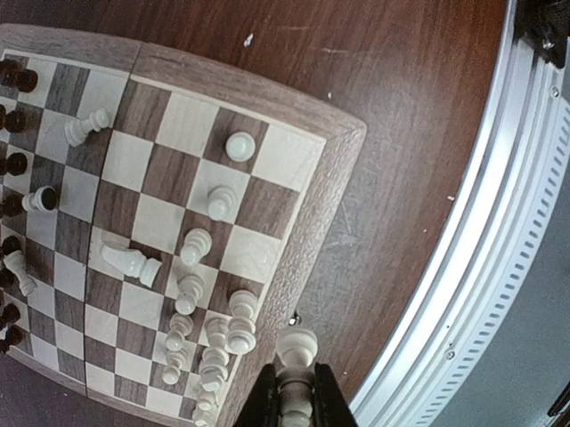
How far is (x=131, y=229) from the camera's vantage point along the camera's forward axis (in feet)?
0.54

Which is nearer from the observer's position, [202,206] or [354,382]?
[202,206]

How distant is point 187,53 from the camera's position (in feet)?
0.47

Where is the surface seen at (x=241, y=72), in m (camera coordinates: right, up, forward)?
(-0.028, 0.082, 0.150)

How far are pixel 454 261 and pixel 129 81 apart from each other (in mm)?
268

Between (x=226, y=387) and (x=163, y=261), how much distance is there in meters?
0.11

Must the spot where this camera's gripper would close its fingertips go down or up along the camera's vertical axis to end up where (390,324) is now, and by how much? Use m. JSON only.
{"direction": "down", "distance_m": 0.033}

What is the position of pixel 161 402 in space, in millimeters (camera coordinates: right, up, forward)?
(-110, -151, 203)

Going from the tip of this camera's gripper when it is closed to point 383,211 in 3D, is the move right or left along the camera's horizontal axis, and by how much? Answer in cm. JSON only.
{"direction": "right", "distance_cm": 6.3}

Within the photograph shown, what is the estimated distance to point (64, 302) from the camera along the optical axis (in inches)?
6.76

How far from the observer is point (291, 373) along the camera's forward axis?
0.09 meters

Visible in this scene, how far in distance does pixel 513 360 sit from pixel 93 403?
1.583 feet

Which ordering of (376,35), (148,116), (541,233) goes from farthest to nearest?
(541,233) → (376,35) → (148,116)

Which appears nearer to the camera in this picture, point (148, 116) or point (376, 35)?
point (148, 116)

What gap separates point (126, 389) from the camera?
19.7 centimetres

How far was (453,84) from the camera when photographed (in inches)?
7.37

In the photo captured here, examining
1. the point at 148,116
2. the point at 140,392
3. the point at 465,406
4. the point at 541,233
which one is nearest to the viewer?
the point at 148,116

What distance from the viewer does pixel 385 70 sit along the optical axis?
7.11 inches

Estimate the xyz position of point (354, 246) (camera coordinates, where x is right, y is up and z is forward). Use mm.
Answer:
(44, -18, 211)

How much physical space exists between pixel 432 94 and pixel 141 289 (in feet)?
0.79

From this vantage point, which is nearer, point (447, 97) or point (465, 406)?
point (447, 97)

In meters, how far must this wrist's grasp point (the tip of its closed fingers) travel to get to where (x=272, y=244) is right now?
0.10

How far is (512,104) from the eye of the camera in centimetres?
19.4

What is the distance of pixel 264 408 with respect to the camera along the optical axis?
6.6 centimetres

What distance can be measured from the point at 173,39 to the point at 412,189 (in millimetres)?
196

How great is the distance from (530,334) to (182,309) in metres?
0.37

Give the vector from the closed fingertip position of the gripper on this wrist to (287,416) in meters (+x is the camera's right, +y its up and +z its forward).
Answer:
(-0.003, -0.006, -0.015)
